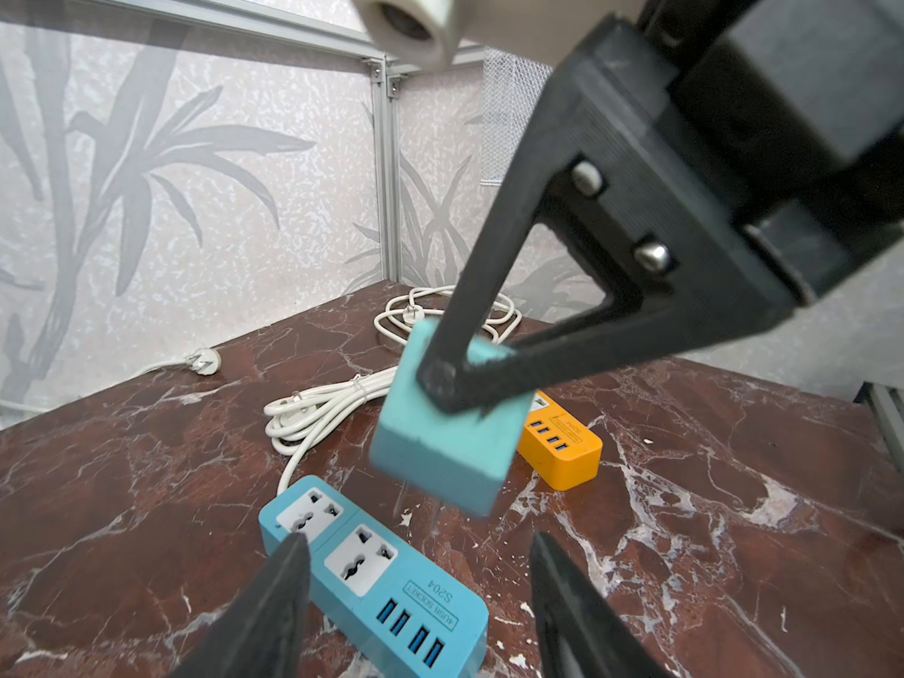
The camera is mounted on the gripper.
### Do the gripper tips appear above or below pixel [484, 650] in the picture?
Above.

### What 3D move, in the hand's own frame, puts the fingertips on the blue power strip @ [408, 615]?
Left 0.6 cm; down 13.3 cm; forward 5.9 cm.

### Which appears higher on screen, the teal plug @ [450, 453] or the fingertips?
The teal plug @ [450, 453].

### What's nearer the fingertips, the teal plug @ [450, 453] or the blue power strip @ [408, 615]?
The teal plug.

